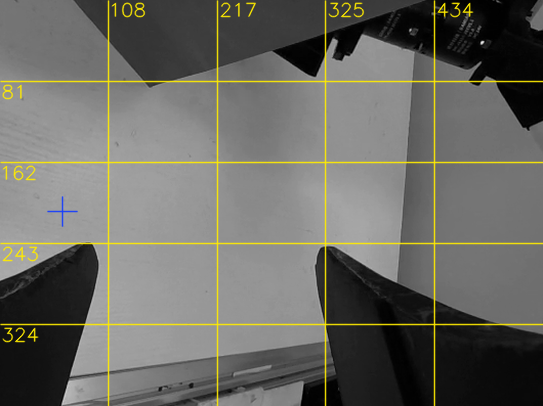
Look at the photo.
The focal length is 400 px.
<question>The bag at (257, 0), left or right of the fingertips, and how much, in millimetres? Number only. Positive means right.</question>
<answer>27</answer>
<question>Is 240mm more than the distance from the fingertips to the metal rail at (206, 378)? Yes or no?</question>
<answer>No</answer>
